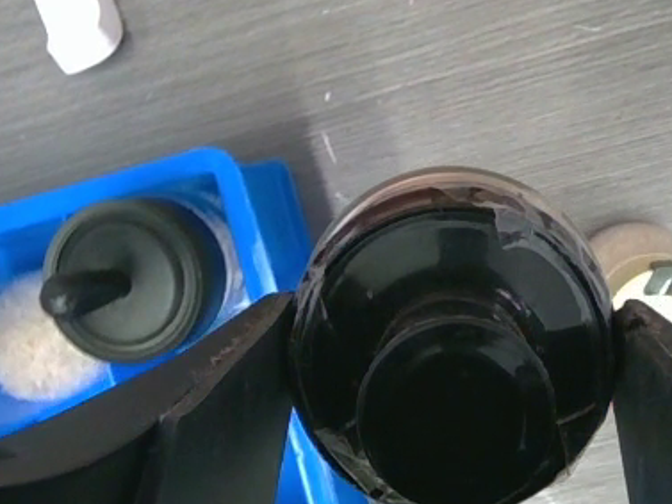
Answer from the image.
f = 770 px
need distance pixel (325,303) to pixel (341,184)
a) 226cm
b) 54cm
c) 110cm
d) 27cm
d
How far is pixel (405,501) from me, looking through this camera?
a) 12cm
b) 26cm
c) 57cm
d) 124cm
a
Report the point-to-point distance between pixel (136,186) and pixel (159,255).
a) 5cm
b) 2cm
a
